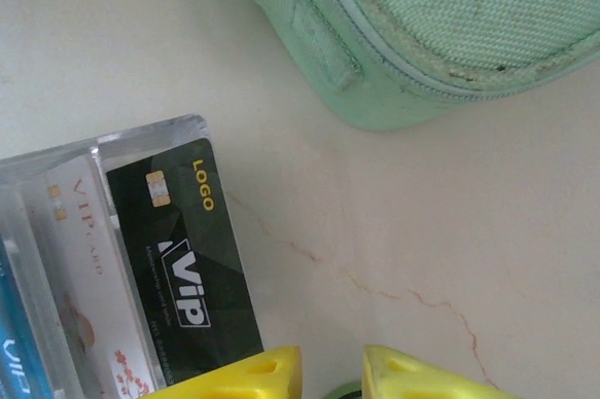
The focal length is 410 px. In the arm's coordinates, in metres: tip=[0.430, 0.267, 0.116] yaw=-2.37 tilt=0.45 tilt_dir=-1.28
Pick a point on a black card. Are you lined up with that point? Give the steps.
Black card: at (177, 231)
Going straight down, the gripper lands at: (286, 279)
Error right in the image ≈ -0.040 m
Error up in the image ≈ 0.028 m
Image right, in the arm's axes = (cos(yaw), sin(yaw)) = (cos(-2.37), sin(-2.37)) = (-0.717, -0.697)
Image up, in the arm's axes = (-sin(yaw), cos(yaw)) = (0.697, -0.717)
Move = error right * image right + error up * image up = -0.040 * (-0.717, -0.697) + 0.028 * (0.697, -0.717) = (0.048, 0.008) m
Goal = tip + move = (0.430, 0.267) + (0.048, 0.008) = (0.478, 0.275) m
Distance to move = sqrt(0.048^2 + 0.008^2) = 0.049 m
Lined up (within 0.02 m)? 0.049 >= 0.02, so no
